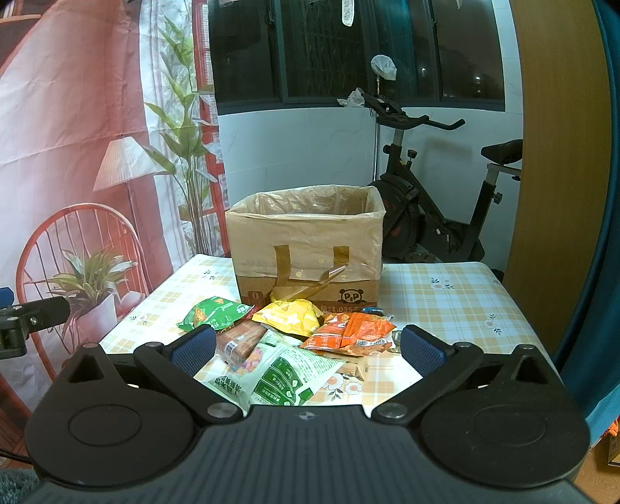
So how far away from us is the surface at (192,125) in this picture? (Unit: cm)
88.0 cm
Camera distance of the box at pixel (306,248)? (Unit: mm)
535 mm
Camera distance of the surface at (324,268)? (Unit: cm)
54.6 cm
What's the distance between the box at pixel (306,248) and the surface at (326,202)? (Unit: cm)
20.4 cm
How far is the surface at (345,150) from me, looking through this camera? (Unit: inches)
69.2 in
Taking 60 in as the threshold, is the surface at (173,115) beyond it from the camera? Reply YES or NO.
NO
